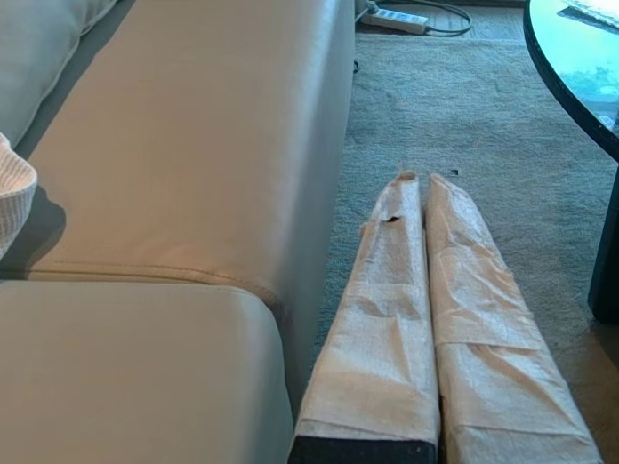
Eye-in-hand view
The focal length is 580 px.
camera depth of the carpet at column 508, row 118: 127.5 cm
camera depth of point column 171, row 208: 47.8 cm
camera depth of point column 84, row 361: 38.1 cm
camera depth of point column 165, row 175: 50.3 cm
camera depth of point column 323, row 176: 61.2 cm
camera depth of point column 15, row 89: 51.9 cm
